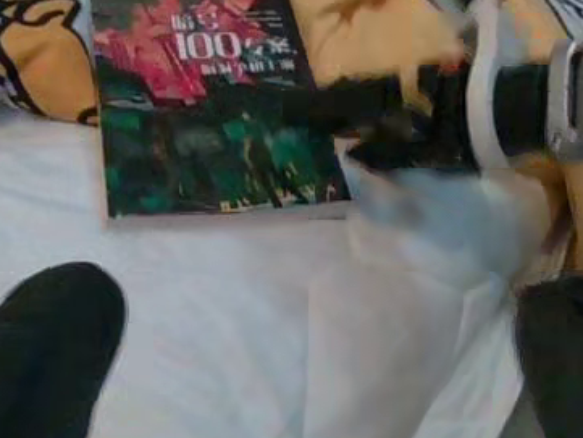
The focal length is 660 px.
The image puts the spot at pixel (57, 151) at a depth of 15in.
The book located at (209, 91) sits 16in from the camera.
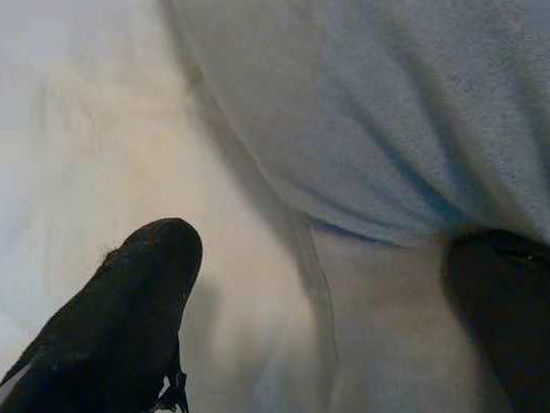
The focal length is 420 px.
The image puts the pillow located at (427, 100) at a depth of 3in.
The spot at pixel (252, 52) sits 4in from the camera.
